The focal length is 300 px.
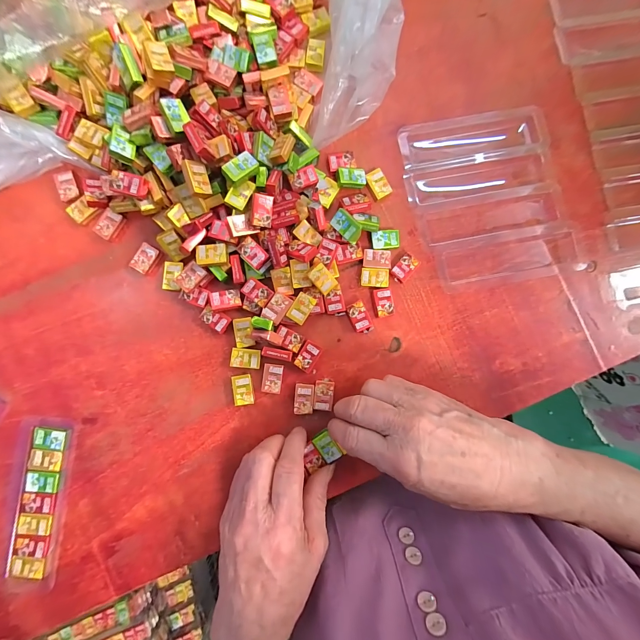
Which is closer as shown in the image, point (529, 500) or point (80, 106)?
point (529, 500)

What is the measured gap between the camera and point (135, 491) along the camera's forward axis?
0.259m

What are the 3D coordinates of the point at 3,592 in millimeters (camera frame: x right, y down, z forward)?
(-265, 228, 249)

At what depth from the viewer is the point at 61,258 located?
269 millimetres

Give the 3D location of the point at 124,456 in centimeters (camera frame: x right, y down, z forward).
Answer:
(-17.1, 11.9, 26.1)

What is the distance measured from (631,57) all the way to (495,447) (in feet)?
1.302

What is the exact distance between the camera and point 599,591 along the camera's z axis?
178mm

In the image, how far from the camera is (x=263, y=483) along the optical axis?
212 millimetres

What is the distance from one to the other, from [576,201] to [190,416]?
41.0 cm

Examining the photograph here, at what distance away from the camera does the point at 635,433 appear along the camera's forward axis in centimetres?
82.5

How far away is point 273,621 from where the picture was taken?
195 millimetres

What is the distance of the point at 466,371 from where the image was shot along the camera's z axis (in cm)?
27.6

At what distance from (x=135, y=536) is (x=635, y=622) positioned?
1.136 ft

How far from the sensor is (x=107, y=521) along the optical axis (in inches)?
10.07

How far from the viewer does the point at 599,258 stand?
11.12 inches

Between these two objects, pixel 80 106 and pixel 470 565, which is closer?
pixel 470 565

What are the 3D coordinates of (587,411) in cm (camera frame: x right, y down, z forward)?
(84.9, 29.1, 94.5)

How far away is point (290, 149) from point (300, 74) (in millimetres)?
85

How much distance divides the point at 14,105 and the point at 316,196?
0.243 metres

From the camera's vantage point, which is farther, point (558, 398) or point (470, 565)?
point (558, 398)

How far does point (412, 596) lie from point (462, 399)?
0.153 metres

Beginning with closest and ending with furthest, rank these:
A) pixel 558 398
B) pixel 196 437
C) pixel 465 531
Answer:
pixel 465 531
pixel 196 437
pixel 558 398

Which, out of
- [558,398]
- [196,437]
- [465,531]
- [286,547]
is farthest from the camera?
[558,398]
